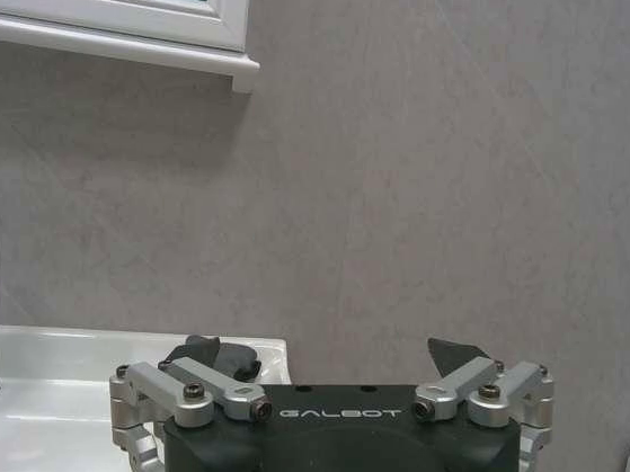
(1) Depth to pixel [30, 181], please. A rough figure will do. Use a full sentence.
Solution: The range from the camera to pixel [30, 181] is 59 cm.
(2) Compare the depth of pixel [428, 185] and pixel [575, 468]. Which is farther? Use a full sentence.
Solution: Comparing pixel [428, 185] with pixel [575, 468], the object at greater depth is pixel [575, 468].
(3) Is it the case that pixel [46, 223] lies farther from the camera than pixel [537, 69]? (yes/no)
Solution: no
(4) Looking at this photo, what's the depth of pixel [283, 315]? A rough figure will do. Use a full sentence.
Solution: In this image, the depth of pixel [283, 315] is roughly 70 cm.
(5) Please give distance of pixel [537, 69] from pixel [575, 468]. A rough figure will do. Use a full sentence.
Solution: A straight line from pixel [537, 69] to pixel [575, 468] would be 75 cm long.
